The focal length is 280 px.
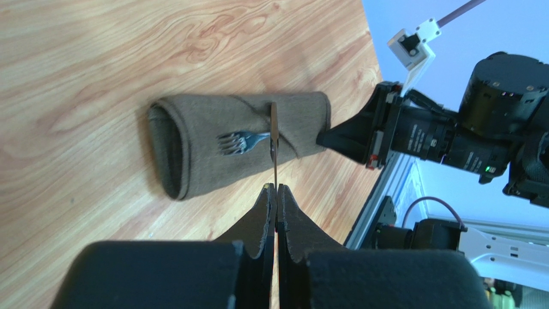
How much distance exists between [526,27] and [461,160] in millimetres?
363

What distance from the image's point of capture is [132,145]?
22.4 cm

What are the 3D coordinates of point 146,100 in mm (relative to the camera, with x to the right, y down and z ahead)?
(-111, -48, 234)

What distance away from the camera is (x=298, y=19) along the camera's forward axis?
39.0 cm

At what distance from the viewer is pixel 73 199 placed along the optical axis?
0.194m

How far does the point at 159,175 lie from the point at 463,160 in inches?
11.79

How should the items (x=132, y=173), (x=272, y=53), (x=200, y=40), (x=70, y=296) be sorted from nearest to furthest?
(x=70, y=296) → (x=132, y=173) → (x=200, y=40) → (x=272, y=53)

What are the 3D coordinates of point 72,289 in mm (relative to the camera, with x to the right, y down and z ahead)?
(-22, 14, 30)

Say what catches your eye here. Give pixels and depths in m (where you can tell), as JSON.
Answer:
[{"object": "narrow case", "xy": [212, 146], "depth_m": 0.263}, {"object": "thin utensil", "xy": [273, 138]}]

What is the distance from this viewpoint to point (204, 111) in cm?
25.6

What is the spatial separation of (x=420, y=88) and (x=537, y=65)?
0.407m

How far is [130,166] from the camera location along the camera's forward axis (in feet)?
0.731

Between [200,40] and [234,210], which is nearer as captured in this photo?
[200,40]

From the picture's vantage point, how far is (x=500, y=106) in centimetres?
23.1

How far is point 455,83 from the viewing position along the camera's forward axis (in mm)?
571

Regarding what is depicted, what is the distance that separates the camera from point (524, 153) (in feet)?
0.823

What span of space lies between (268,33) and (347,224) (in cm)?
32.8

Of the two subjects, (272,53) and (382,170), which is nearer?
(272,53)
